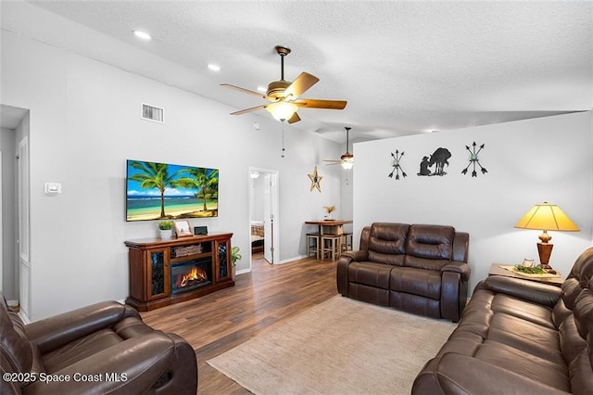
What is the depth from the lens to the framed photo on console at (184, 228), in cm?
455.9
